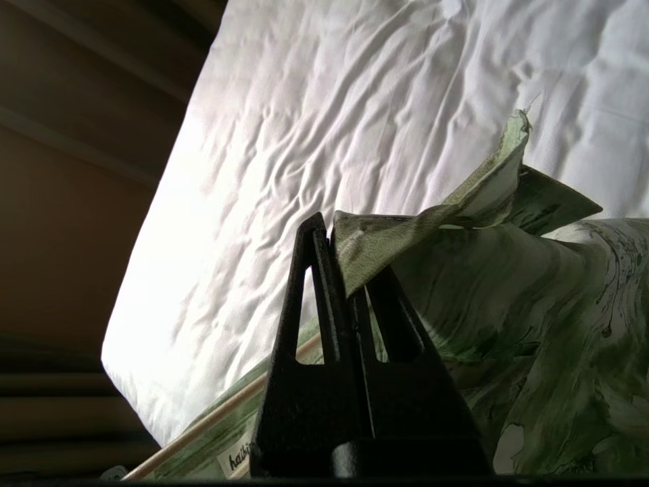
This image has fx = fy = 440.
Euclidean distance the point at (213, 197) to the point at (412, 191) (meters) = 0.367
camera proximity the point at (539, 147) vs the point at (42, 396) = point at (539, 147)
3D distance between the point at (42, 396) and the point at (539, 147) (meters) = 1.559
nearer item, the point at (32, 361) vs the point at (213, 197) = point at (213, 197)
the point at (616, 121) or the point at (412, 191) farther away = point at (412, 191)
the point at (619, 22) depth value (meters) = 0.392
range the point at (32, 361) to the point at (616, 121) (meters) = 1.582
